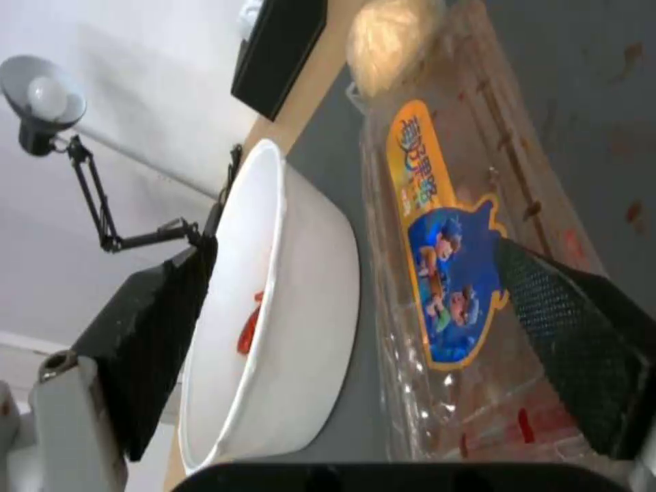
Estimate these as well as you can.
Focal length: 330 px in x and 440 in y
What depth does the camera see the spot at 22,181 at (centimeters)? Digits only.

98.2

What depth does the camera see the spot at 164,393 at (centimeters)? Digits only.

8.7

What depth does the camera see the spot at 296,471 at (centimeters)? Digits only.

5.1

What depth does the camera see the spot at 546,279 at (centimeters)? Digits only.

9.4

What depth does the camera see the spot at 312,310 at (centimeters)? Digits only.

23.8

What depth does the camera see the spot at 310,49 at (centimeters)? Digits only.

58.1

